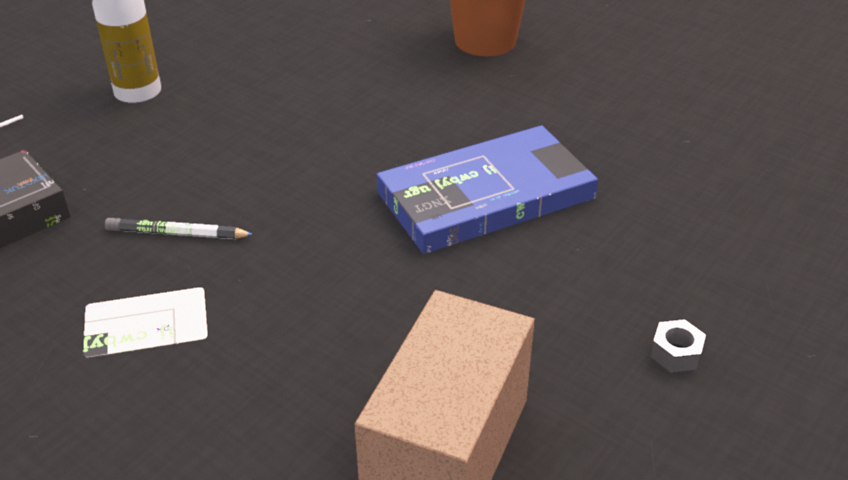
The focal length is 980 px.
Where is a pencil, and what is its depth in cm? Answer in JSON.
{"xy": [174, 228], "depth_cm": 78.4}
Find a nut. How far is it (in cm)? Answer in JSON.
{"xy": [679, 337], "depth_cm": 69.4}
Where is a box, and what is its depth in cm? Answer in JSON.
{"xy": [448, 395], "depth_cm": 56.0}
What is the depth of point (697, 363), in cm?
67.6
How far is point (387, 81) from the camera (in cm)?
96.9
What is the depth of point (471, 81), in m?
0.969
